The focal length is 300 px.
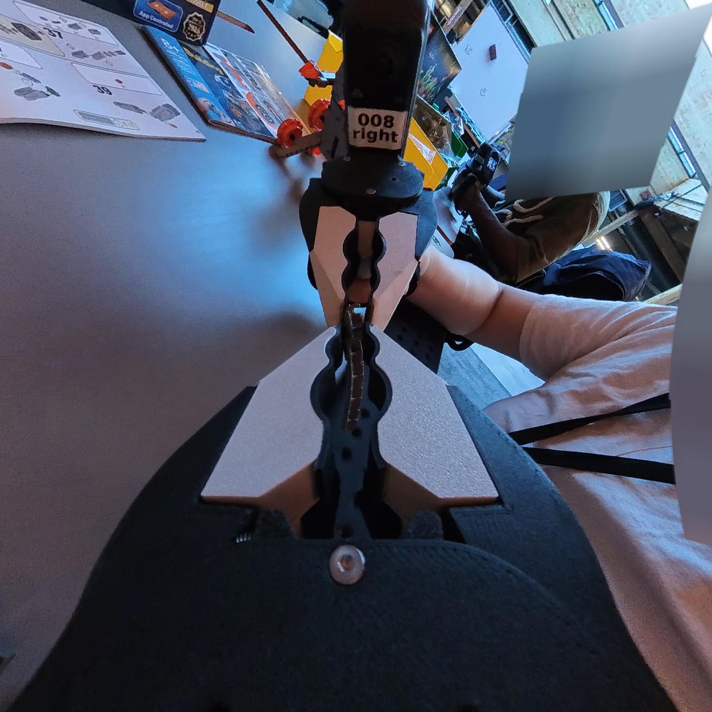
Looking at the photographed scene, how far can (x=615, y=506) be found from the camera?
21.9 cm

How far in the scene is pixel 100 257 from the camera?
186 millimetres

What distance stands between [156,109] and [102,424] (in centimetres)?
30.1

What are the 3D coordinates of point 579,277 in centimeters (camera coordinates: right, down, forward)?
(77.7, -27.2, 103.9)

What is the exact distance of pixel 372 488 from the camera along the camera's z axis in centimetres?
21.5

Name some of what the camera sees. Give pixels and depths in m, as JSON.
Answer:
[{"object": "orange-wheeled model", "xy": [288, 133], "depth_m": 0.391}, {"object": "grey table", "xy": [135, 269], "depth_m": 0.197}, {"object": "open instruction booklet", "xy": [77, 77], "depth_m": 0.234}, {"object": "blue booklet", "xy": [227, 88], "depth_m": 0.383}]

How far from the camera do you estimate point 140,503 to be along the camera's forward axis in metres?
0.064

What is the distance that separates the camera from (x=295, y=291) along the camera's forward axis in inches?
11.58

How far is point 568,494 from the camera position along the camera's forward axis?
9.76 inches

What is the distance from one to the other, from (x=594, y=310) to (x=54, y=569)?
499 mm

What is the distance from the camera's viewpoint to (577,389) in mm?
316

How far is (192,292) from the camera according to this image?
21.8cm

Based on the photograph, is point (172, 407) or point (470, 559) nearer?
point (470, 559)

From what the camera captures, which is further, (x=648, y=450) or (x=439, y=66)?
(x=439, y=66)

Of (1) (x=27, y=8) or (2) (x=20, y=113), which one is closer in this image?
(2) (x=20, y=113)

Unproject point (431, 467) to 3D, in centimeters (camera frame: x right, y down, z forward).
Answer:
(1.8, 2.6, 7.0)

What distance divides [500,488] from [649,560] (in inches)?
8.58

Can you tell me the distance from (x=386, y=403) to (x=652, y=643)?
0.235 meters
